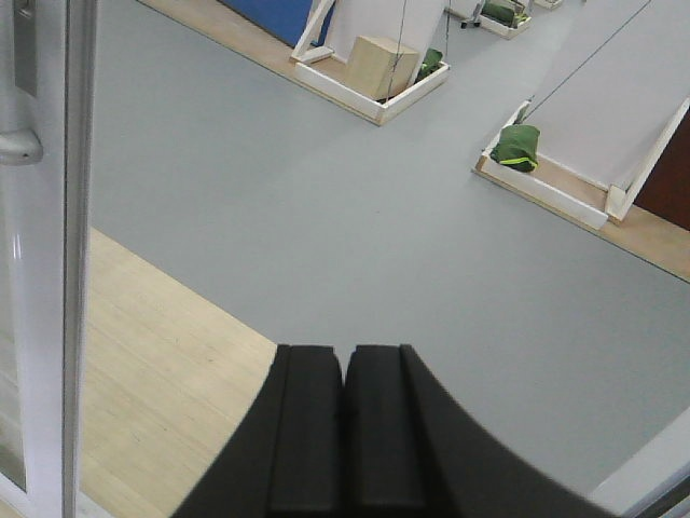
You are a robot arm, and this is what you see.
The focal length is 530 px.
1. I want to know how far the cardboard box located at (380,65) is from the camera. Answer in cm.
~255.6 centimetres
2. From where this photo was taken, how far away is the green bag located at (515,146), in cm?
~248.1 centimetres
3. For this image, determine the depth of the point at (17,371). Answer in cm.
~63.1 centimetres
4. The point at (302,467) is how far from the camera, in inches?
~3.1 inches
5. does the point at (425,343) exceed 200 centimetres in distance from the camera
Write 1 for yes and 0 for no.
0
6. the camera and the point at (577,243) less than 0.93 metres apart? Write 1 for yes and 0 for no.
0
